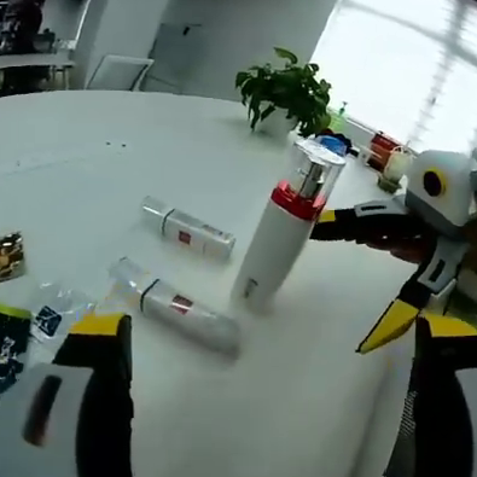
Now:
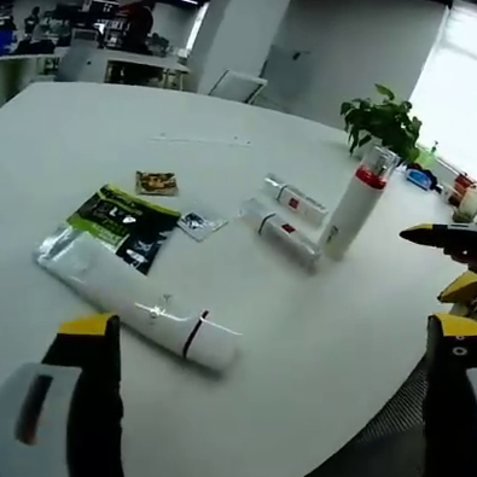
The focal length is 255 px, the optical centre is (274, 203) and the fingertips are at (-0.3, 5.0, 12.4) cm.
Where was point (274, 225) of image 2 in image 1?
[160, 301]
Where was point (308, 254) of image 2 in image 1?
[221, 339]
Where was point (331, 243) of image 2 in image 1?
[250, 298]
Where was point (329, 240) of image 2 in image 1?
[246, 296]
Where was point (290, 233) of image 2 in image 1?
[186, 312]
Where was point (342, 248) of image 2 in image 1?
[267, 300]
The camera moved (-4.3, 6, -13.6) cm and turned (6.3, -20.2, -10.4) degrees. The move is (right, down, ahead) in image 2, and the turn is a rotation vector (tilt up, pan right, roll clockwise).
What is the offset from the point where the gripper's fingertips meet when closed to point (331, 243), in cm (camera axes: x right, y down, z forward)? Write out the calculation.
Match in image 1: (250, 298)
Lens distortion: small
With the camera's turn undone = (250, 298) rotated by (-6.3, 20.2, 10.4) degrees = (321, 336)
Parallax in y = 336 - 243 = 93 px
Pixels from centre = 336 - 203 = 133 px
Depth = (focal length · move down - pixels from centre · move ahead) / parallax = (255 · 6 - 133 · (-13.6)) / 93 = (1530 - (-1808.8)) / 93 = 3338.8 / 93 = 35.9 cm
Right of the camera ≈ 8.2 cm
Down from the camera ≈ 5.7 cm
Offset = (right, down, depth) - fingertips = (8.2, 5.7, 35.9) - (-0.3, 5.0, 12.4) = (8.5, 0.7, 23.5) cm
Is that point where the fingertips would close? no
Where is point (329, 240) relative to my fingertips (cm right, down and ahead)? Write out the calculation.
Match in image 1: (246, 296)
Lens distortion: small
With the camera's turn undone = (246, 296) rotated by (-6.3, 20.2, 10.4) degrees = (317, 332)
Parallax in y = 332 - 240 = 92 px
Pixels from centre = 332 - 203 = 129 px
Depth = (focal length · move down - pixels from centre · move ahead) / parallax = (255 · 6 - 129 · (-13.6)) / 92 = (1530 - (-1754.4)) / 92 = 3284.4 / 92 = 35.7 cm
Right of the camera ≈ 7.8 cm
Down from the camera ≈ 5.3 cm
Offset = (right, down, depth) - fingertips = (7.8, 5.3, 35.7) - (-0.3, 5.0, 12.4) = (8.1, 0.3, 23.3) cm
Is that point where the fingertips would close? no
